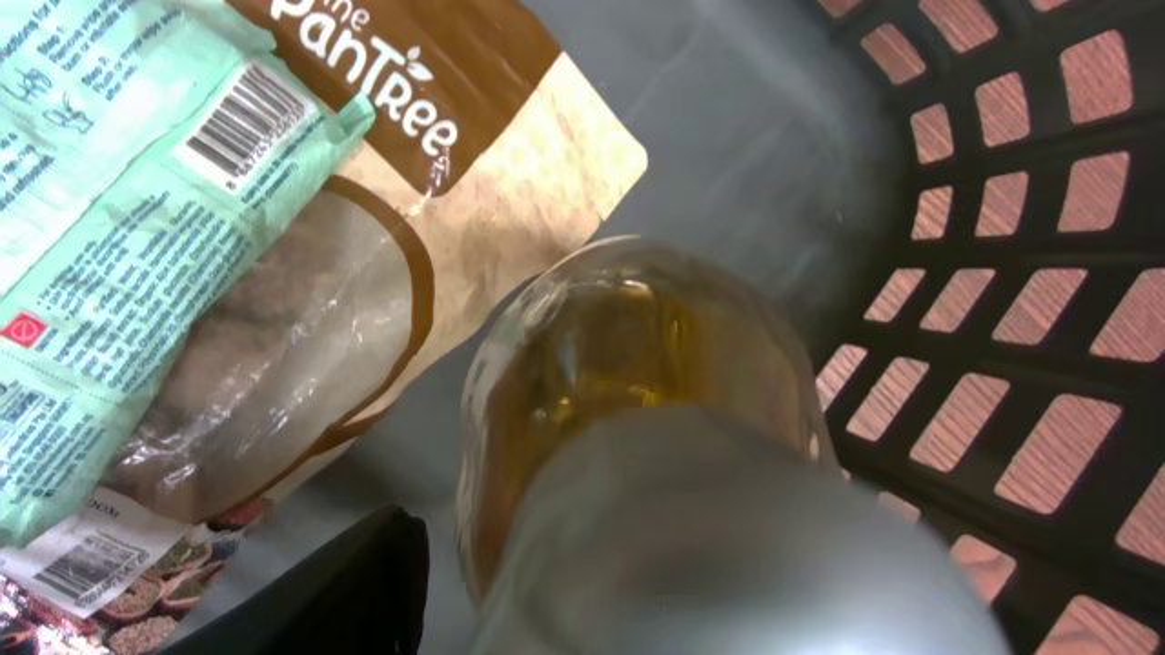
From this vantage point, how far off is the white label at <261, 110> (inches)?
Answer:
5.1 in
